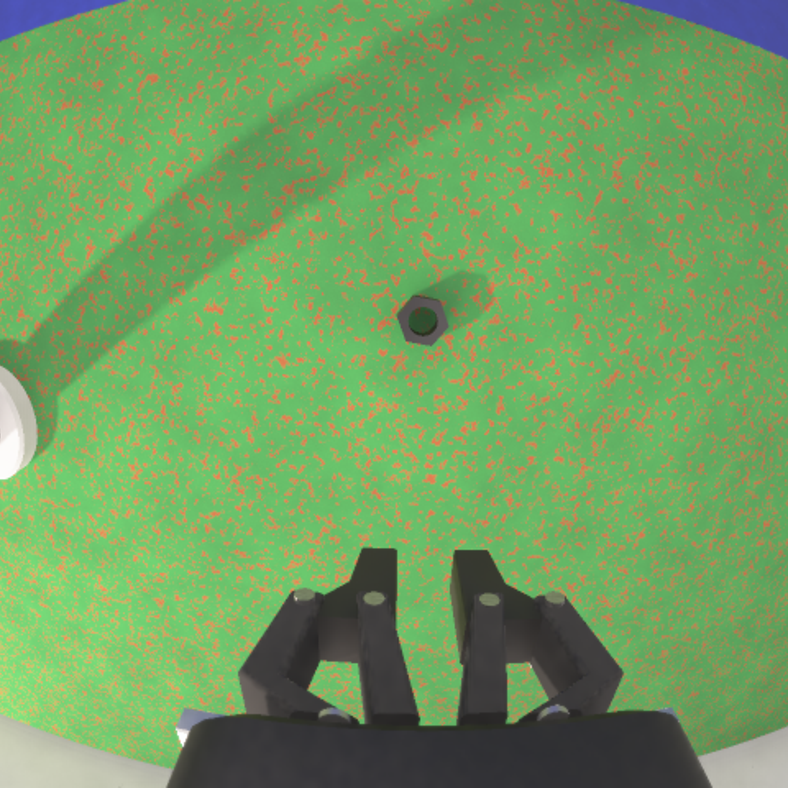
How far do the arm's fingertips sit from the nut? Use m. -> approx. 0.176 m
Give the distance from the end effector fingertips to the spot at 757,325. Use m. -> approx. 0.311 m
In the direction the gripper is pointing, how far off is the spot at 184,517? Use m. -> approx. 0.180 m
